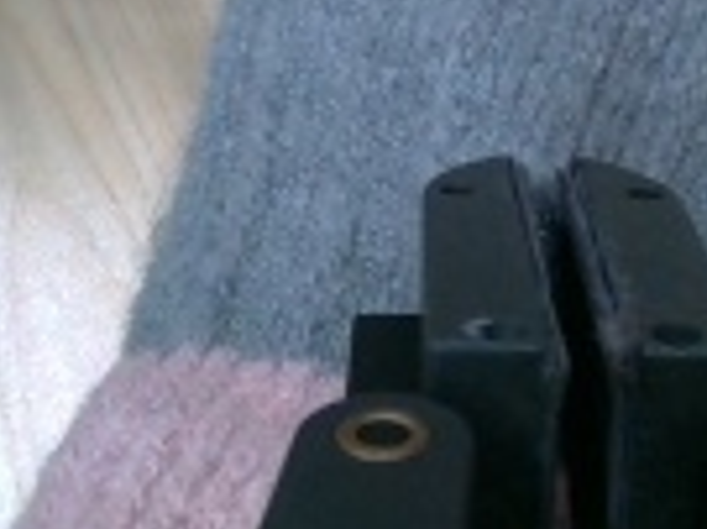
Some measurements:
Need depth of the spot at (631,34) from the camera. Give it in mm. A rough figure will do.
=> 125 mm
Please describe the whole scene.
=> A black gripper with two jaws close together reaches in from the lower right. Below it is a fuzzy textile, like a rug, with a large blue-grey area and a pink area. A pale surface that looks like wood shows along the left side.
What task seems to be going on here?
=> No clear task can be made out, as the gripper is just held over a soft textile with nothing visibly in its grasp.
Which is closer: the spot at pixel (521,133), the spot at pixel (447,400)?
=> the spot at pixel (447,400)
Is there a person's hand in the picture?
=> No, none is visible.
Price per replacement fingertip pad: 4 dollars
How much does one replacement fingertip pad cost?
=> One replacement fingertip pad costs 4 dollars.
